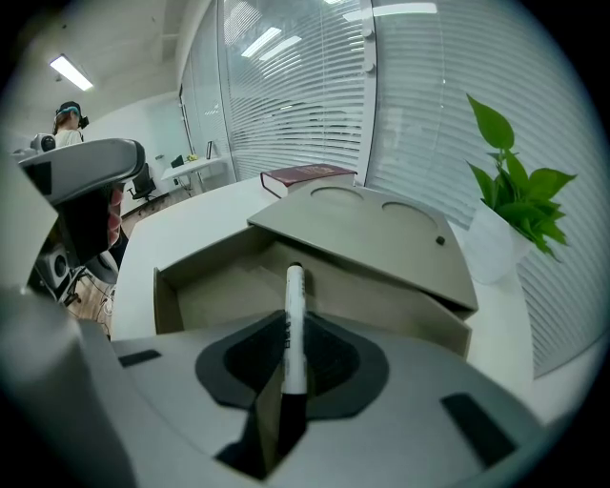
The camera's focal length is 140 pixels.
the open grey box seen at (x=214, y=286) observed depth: 0.137 m
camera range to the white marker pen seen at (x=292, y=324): 0.105 m
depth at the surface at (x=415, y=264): 0.100 m
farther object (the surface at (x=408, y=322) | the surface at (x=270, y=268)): the surface at (x=270, y=268)
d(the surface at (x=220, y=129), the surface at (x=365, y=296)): 1.435 m
